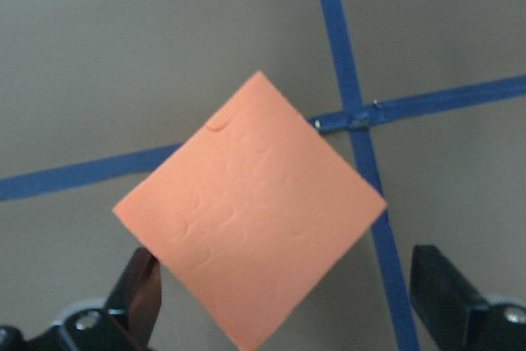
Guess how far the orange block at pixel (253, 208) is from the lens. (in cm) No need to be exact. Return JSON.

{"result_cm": 13}

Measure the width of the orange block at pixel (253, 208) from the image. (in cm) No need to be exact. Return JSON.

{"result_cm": 6}

